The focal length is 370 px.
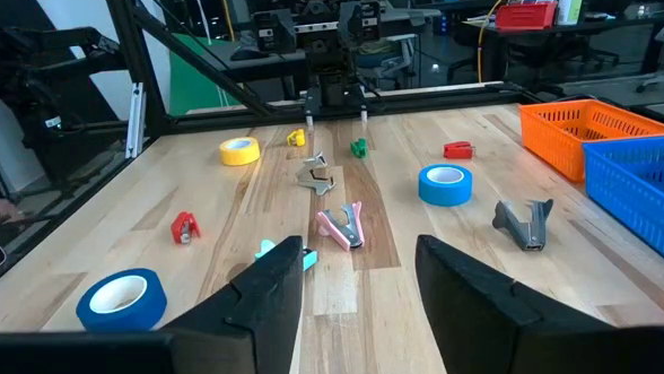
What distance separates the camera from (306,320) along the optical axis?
0.944 ft

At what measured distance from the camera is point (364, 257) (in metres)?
0.35

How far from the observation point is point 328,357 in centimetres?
25.6

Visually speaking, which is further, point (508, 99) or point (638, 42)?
point (638, 42)

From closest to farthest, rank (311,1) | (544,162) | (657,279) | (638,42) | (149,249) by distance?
1. (657,279)
2. (149,249)
3. (544,162)
4. (311,1)
5. (638,42)

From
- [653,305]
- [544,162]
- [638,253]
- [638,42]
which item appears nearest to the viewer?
[653,305]

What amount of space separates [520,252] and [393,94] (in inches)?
22.06

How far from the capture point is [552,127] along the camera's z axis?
448mm

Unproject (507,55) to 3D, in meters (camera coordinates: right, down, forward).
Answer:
(1.418, -1.058, 2.941)

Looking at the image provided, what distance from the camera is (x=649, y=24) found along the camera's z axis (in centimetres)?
225.8

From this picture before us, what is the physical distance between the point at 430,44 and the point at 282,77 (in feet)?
10.86

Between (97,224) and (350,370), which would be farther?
(97,224)

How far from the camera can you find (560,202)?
401mm

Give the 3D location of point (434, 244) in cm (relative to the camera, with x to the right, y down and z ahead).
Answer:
(2.7, 1.5, 9.6)

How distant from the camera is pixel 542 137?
0.48 m

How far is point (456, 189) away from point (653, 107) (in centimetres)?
361.9

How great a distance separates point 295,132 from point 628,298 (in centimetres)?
49.5

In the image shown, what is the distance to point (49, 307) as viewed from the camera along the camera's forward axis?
324mm

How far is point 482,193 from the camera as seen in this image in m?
0.43

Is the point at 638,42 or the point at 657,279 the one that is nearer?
the point at 657,279

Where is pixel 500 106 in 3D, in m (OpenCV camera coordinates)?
(0.332, -0.157, 0.717)

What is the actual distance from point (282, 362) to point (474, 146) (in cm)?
54.0

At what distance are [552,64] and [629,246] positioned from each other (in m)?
3.77
